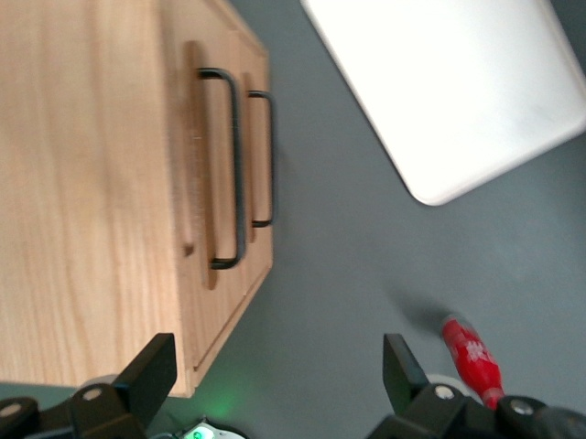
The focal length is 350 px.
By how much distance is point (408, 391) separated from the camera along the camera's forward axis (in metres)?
0.10

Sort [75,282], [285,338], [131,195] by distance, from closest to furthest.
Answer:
[131,195]
[75,282]
[285,338]

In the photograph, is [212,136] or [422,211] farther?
[422,211]

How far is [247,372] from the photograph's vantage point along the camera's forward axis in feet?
2.16

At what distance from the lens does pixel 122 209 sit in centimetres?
25.4

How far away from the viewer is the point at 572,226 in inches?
20.66

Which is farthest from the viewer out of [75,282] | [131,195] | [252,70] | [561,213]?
[561,213]

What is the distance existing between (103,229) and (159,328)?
3.39 inches

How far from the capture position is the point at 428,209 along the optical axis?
1.814 ft

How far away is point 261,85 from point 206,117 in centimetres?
23.0

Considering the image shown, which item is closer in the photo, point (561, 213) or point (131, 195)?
point (131, 195)

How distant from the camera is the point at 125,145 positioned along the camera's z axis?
0.24m

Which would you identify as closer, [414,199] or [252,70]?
[252,70]

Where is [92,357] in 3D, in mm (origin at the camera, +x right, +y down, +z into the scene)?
(-167, 112, 286)

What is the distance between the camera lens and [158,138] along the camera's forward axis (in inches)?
9.37

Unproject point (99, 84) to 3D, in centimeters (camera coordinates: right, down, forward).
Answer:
(-13.5, -9.3, 23.8)

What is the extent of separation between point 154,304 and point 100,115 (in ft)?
0.46

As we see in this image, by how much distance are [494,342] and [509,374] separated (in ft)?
0.21

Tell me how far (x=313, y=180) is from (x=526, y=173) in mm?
318

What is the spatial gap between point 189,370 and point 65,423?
0.20m

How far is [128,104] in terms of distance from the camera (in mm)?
237

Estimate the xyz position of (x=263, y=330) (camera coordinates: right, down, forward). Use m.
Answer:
(-0.061, 0.200, 0.638)

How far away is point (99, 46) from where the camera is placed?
23.3 centimetres
